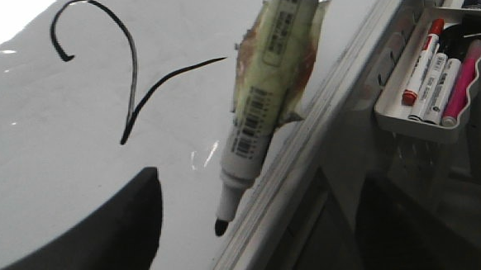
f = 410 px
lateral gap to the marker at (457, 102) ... Right by 211 millimetres.
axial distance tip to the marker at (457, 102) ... 295 millimetres.
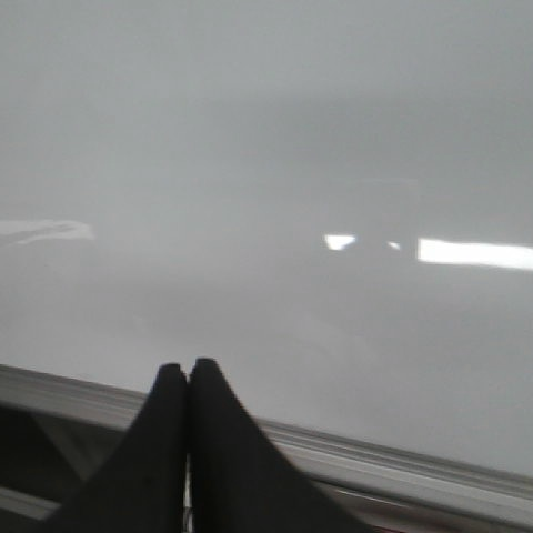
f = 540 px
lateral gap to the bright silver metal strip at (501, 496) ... Right by 120 millimetres.
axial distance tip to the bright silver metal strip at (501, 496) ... 64 millimetres.
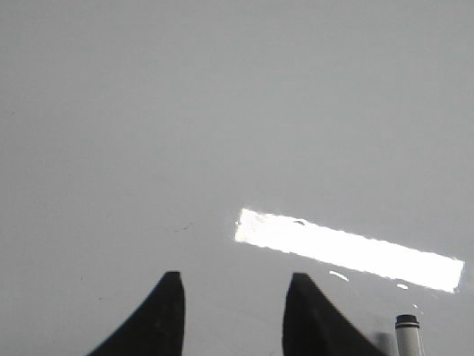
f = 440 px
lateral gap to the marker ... Right by 113 millimetres.
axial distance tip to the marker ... 132 millimetres.
